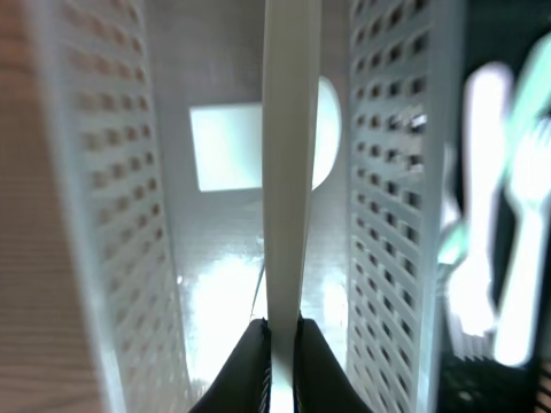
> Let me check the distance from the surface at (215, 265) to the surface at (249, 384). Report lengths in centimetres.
17 cm
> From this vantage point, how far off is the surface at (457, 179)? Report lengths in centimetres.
21 cm
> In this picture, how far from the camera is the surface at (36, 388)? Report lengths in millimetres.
239 mm
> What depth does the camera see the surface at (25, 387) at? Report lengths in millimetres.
239 mm
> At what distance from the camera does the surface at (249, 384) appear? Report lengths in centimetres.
6 cm
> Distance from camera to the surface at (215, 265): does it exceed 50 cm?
no
